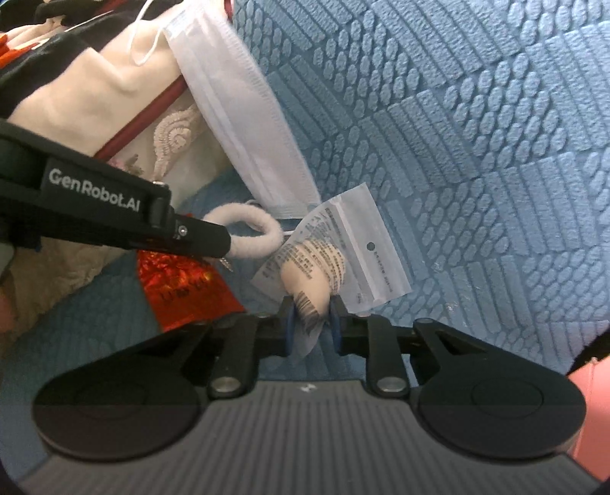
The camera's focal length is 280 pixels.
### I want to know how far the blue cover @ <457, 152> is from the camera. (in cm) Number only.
14.7

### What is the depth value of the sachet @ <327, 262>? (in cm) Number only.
14.4

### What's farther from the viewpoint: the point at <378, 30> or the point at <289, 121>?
point at <289, 121>

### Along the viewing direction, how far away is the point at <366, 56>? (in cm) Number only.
14.6

